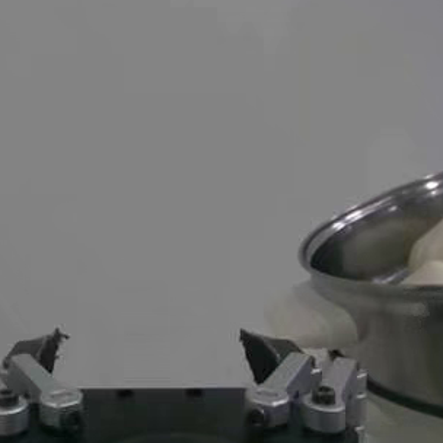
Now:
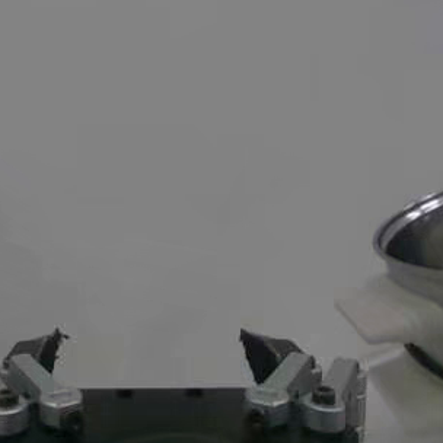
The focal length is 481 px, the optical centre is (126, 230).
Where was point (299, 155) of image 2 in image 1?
[243, 164]
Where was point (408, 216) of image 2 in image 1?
[334, 226]
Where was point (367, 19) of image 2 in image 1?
[306, 34]
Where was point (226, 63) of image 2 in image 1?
[171, 74]
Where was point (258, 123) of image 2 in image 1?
[203, 133]
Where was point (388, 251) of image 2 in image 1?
[313, 260]
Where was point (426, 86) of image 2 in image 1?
[361, 99]
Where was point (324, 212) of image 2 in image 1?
[268, 219]
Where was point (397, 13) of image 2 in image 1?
[333, 29]
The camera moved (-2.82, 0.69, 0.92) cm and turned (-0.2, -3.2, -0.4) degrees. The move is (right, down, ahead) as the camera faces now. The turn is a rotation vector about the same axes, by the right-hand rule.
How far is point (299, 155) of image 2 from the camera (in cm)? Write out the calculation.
Match in image 1: (243, 164)
Lens distortion: small
With the camera's turn undone = (243, 164) rotated by (0.2, 3.2, 0.4) degrees = (272, 162)
Parallax in x = 272 - 299 = -27 px
Pixels from centre = 272 - 126 = 146 px
Depth = (focal length * move right - pixels from centre * move ahead) / parallax = (481 * (-2.82) - 146 * 0.92) / (-27) = (-1356.42 - 134.32) / (-27) = -1490.74 / (-27) = 55.2 cm
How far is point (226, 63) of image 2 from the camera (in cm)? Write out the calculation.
Match in image 1: (171, 74)
Lens distortion: small
With the camera's turn undone = (171, 74) rotated by (0.2, 3.2, 0.4) degrees = (199, 71)
Parallax in x = 199 - 226 = -27 px
Pixels from centre = 199 - 126 = 73 px
Depth = (focal length * move right - pixels from centre * move ahead) / parallax = (481 * (-2.82) - 73 * 0.92) / (-27) = (-1356.42 - 67.16) / (-27) = -1423.58 / (-27) = 52.7 cm
